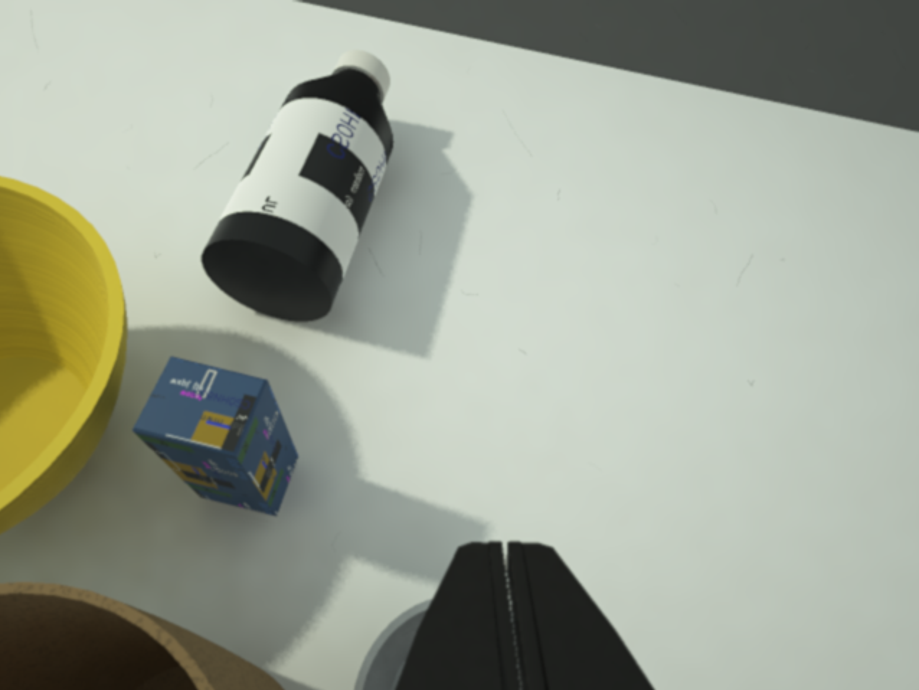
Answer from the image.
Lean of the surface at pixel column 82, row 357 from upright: 31°
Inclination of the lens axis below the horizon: 61°
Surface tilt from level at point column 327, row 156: 23°
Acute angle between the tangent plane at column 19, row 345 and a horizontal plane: 58°
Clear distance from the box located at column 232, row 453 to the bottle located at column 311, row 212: 62 millimeters
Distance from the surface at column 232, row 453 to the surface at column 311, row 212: 114 millimeters
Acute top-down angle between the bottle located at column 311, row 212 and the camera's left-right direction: 78°
